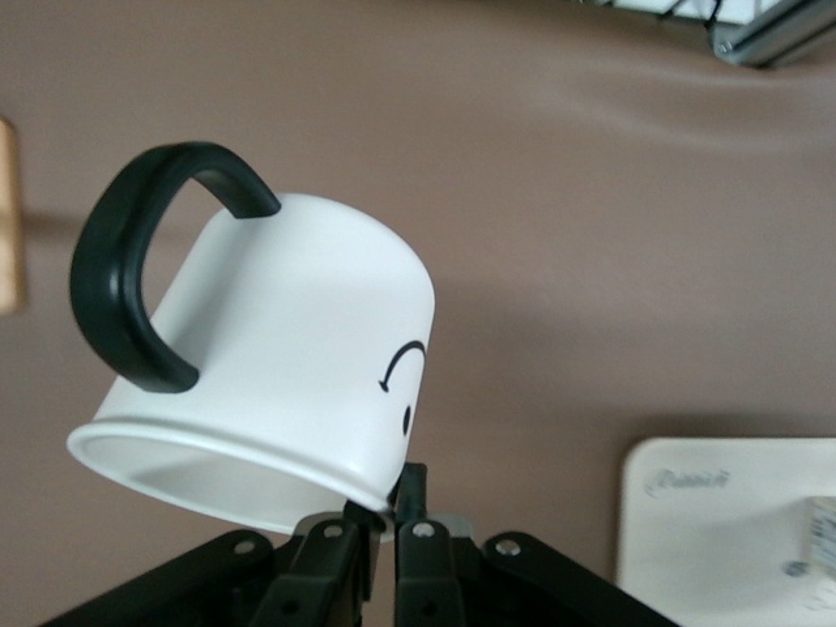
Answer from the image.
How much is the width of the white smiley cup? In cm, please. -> 9.2
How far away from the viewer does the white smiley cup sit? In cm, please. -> 11.9
